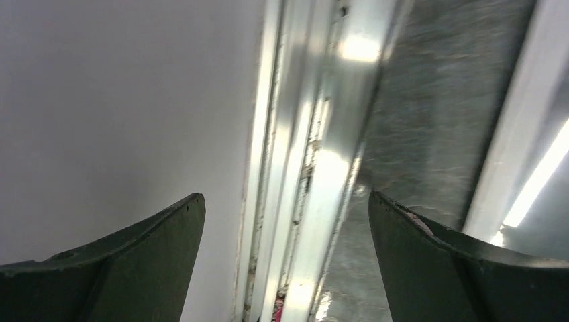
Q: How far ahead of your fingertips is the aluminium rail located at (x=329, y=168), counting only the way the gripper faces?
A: 22 mm.
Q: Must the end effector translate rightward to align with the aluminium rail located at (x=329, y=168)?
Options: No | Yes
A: Yes
